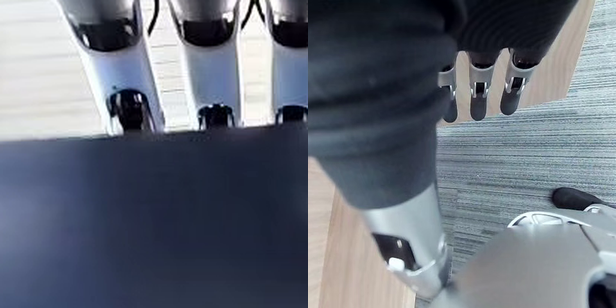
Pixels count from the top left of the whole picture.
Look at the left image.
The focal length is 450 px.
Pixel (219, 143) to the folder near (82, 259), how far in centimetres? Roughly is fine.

4

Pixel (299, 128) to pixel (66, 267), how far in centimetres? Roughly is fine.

6

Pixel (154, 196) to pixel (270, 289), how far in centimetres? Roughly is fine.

3

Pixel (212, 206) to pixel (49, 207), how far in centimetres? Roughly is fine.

3

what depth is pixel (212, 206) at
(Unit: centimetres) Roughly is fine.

10

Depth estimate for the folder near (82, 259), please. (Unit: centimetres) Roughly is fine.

10

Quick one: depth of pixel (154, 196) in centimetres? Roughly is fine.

10

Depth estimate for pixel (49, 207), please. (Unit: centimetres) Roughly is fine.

10

